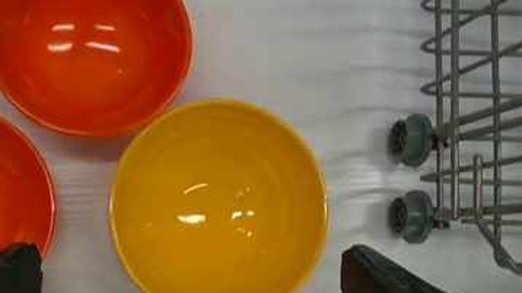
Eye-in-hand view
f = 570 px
How far is it, along the gripper's heading, from the fingertips to the bowls at pixel x=216, y=207 in cm? Number only.
12.6
Estimate the left/right move needed to align the gripper with the bowls at pixel x=216, y=207. Measure in cm. Number only. Count right as positive.
0.8
